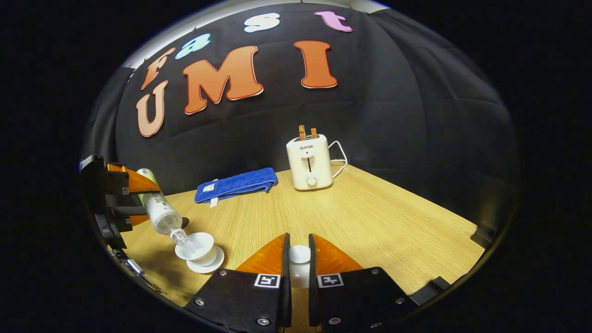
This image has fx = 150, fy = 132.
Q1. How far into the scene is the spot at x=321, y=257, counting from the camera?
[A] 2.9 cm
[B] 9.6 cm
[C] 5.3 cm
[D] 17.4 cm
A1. B

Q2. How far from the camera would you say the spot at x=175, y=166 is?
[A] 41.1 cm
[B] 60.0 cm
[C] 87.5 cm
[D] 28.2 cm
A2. B

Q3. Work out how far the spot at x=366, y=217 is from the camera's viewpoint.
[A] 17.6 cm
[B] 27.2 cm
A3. B

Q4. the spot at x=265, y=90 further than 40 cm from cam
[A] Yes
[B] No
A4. A

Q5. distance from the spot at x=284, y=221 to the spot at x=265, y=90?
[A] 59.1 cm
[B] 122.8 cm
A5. A

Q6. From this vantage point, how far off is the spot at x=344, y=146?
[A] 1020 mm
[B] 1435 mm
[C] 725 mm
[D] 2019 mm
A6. C

